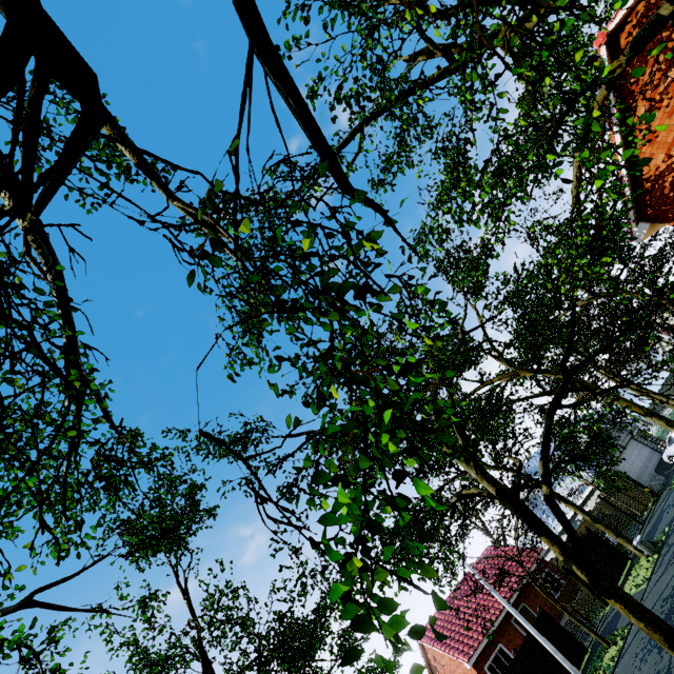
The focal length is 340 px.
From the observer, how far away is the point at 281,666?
12.4 meters

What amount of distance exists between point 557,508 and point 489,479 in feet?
5.60

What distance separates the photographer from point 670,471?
88.9 ft

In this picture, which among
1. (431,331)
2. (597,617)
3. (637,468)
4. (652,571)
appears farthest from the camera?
(637,468)

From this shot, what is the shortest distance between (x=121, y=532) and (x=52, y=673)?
758 centimetres

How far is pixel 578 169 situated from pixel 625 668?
1924 centimetres

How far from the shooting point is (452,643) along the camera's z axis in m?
23.5

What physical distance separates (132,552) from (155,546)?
1.77m

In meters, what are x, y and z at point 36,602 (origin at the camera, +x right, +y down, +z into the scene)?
(-8.23, 7.28, 9.23)

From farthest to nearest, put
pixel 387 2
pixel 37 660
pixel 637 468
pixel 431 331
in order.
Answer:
pixel 637 468 > pixel 37 660 > pixel 387 2 > pixel 431 331

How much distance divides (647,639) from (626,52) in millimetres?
20070

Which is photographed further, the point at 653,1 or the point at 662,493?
the point at 662,493

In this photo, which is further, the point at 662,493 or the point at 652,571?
the point at 662,493

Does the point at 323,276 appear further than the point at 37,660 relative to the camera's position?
No

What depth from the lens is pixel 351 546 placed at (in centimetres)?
329

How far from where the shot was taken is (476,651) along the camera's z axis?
2180 cm

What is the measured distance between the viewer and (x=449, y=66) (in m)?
8.00

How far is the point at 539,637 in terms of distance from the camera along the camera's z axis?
15.9 metres

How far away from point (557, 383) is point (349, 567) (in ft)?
88.1

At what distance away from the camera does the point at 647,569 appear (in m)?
18.4

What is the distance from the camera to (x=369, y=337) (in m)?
2.74

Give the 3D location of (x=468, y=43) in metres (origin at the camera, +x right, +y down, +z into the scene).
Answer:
(2.41, -5.40, 6.20)

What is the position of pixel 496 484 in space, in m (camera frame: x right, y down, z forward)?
(4.59, 4.26, 9.70)
